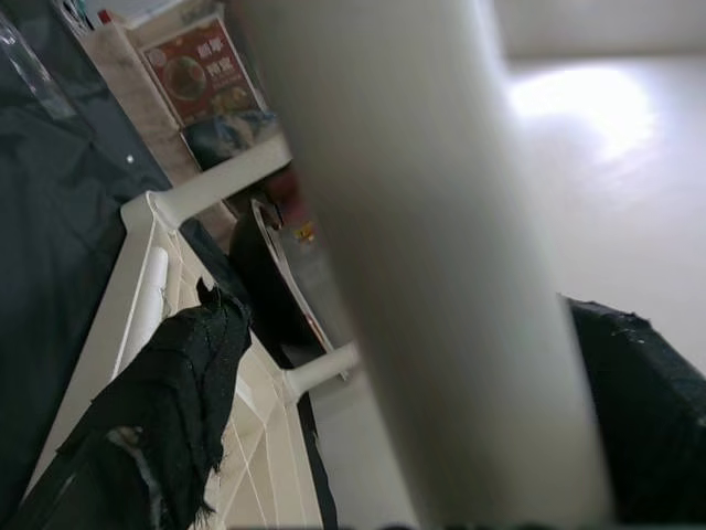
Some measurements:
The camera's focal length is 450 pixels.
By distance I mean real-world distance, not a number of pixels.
<question>Say how far the spot at (27, 251) is from the spot at (139, 36).</question>
<answer>~833 mm</answer>
<question>What's the distance from my viewpoint to the spot at (57, 69)?</question>
<answer>Depth: 489 mm.</answer>
<question>Who's closer to the camera, the spot at (55, 159) or the spot at (27, 251)?</question>
<answer>It looks like the spot at (27, 251) is nearer.</answer>
<question>Say which is nearer to the lens: the spot at (247, 226) or the spot at (87, 467).</question>
<answer>The spot at (87, 467) is nearer.</answer>
<question>Along the viewing direction, how far away is the spot at (39, 388)?</question>
<answer>About 255 mm.</answer>
<question>What's the camera's distance to the spot at (139, 36)?</question>
<answer>Somewhere near 941 mm.</answer>
<question>what's the real distance the spot at (55, 159) to the spot at (87, 467)</question>
<answer>Roughly 422 mm.</answer>
